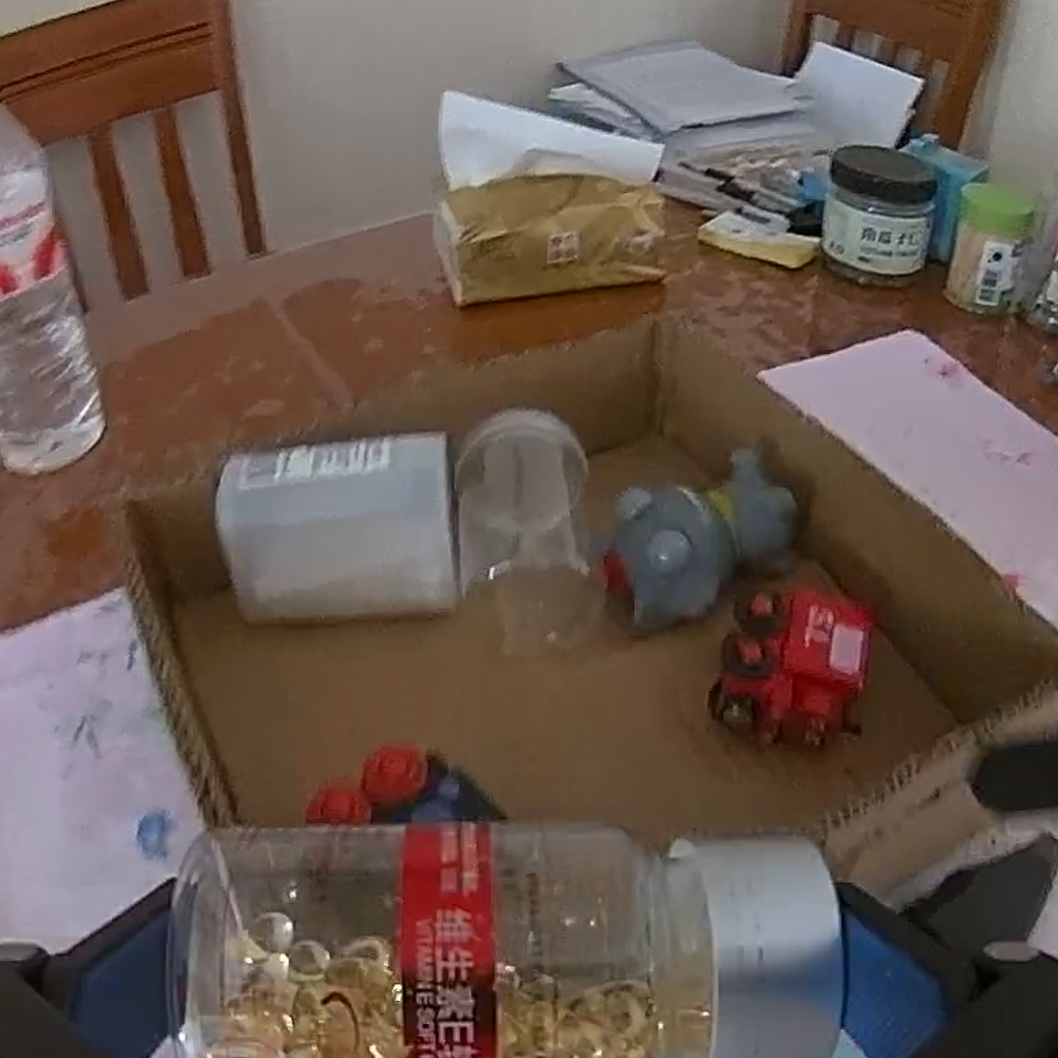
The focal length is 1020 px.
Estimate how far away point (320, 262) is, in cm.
63.8
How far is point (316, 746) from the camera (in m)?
0.346
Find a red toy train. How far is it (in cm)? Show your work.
Pixel: (794, 656)
Endpoints: (778, 740), (805, 588)
Apparent size = √((805 − 778)² + (740 − 588)²) = 154 px
Real size ≈ 5.3 cm
Depth = focal length × real size / apparent size = 1020 × 5.3 / 154 = 35.1 cm
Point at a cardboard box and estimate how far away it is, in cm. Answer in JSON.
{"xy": [605, 730], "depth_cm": 34.6}
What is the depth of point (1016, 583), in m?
0.408
